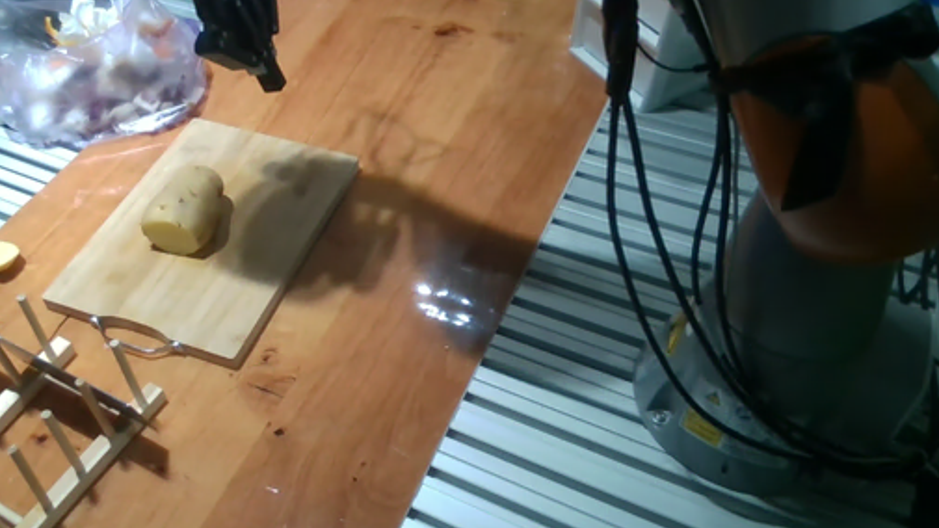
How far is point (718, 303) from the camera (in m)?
0.691
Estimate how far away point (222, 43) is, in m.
0.755
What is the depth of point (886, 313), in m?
0.645
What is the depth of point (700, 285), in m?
0.716
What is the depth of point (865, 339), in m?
0.645
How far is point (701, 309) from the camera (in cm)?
71.0
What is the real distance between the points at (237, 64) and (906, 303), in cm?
59.2
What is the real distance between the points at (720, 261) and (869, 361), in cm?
13.0
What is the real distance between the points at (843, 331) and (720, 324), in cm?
8.7
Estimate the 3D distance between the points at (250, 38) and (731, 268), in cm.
46.4
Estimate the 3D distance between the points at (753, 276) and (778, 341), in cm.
5.3
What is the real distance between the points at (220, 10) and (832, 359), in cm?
57.6
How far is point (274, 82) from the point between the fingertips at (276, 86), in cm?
1.8
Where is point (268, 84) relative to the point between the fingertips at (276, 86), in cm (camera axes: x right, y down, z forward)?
-0.5, 0.2, -2.1
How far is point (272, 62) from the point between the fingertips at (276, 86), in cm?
2.7
